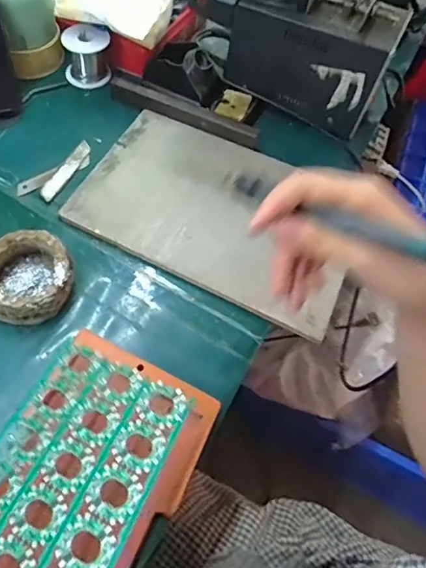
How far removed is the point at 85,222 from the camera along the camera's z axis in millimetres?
510

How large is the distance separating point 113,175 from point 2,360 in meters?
0.232

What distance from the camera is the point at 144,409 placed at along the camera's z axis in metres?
0.388

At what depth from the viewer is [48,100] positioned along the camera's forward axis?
23.51 inches

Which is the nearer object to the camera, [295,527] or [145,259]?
[145,259]

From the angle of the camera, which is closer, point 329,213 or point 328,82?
point 329,213

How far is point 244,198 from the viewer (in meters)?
0.317

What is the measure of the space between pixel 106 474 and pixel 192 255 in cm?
22.7

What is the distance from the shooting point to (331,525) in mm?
567

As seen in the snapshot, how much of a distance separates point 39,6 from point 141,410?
50.4cm

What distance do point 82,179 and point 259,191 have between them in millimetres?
300

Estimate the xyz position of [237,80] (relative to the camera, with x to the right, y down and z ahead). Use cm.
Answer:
(3.3, -27.3, 62.2)

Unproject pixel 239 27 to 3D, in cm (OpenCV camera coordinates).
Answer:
(3.3, -31.5, 56.1)

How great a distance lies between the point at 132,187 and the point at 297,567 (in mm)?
393

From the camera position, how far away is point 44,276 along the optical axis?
0.473 m

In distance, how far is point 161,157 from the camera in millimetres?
567

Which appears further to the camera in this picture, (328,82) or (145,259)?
(328,82)

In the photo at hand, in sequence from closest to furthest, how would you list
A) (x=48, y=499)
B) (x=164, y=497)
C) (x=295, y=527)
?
(x=48, y=499)
(x=164, y=497)
(x=295, y=527)

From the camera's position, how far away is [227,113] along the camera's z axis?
0.606 meters

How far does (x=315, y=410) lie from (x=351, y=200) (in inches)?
25.73

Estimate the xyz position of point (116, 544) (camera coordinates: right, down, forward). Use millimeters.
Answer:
(-64, 162, 336)

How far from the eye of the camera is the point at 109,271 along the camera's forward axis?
1.624ft

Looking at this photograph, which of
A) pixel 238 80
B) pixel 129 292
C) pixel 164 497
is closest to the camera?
pixel 164 497
